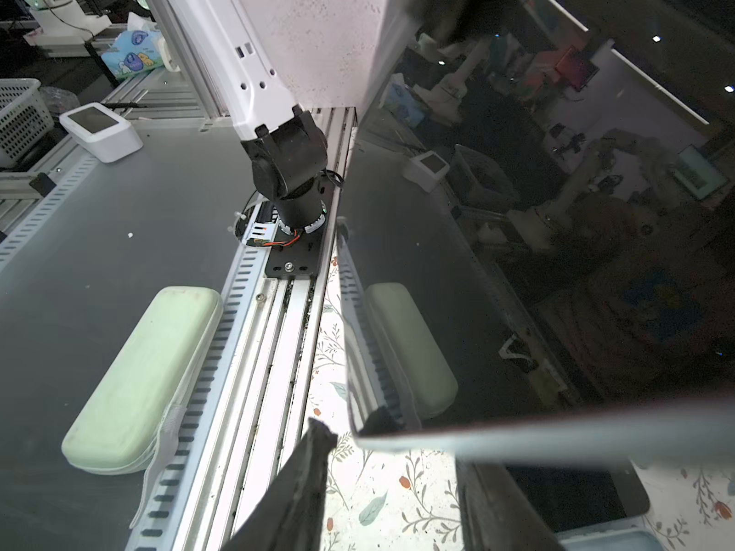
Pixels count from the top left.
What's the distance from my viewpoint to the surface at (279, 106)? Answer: In this image, the depth of the surface at (279, 106) is roughly 32.9 centimetres.
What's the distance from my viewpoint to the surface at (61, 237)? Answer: In this image, the depth of the surface at (61, 237) is roughly 50.7 centimetres.
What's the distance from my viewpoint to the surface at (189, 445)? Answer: In this image, the depth of the surface at (189, 445) is roughly 32.0 centimetres.
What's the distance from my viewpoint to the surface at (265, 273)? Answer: In this image, the depth of the surface at (265, 273) is roughly 41.8 centimetres.
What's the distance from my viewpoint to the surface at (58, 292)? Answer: In this image, the depth of the surface at (58, 292) is roughly 44.7 centimetres.
